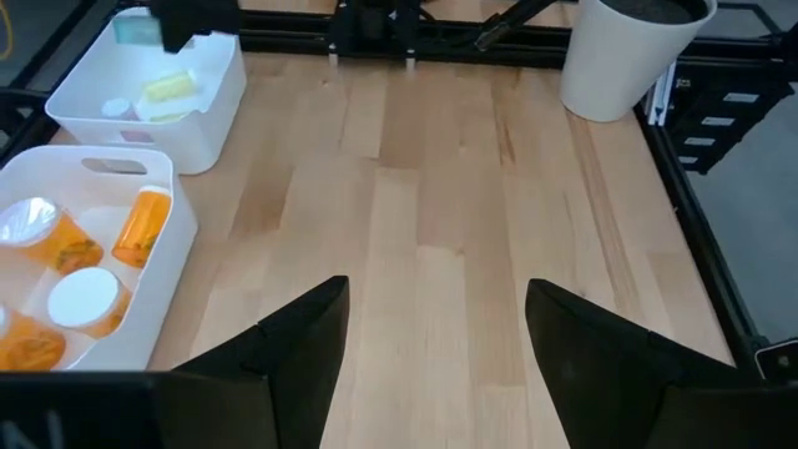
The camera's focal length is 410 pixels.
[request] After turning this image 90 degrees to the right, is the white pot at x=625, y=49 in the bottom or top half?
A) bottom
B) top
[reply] A
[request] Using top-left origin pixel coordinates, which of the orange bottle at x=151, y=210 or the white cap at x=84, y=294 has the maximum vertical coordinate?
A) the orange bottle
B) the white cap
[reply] B
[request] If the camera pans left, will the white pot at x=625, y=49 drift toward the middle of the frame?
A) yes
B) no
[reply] B
